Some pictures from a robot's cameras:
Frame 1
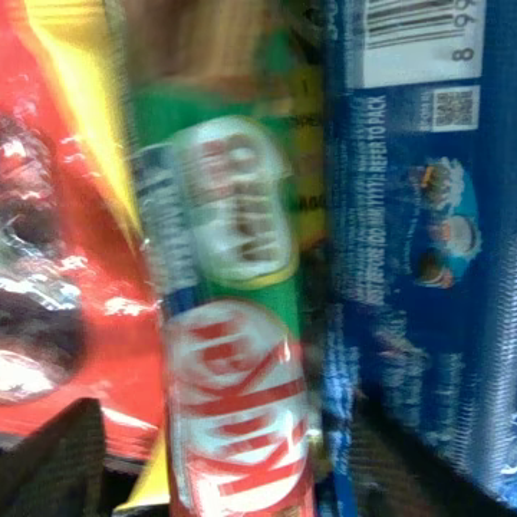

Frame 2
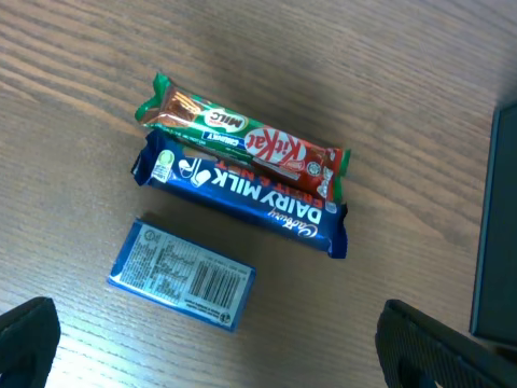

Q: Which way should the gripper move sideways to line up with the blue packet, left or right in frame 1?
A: right
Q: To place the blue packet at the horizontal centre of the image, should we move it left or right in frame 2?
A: right
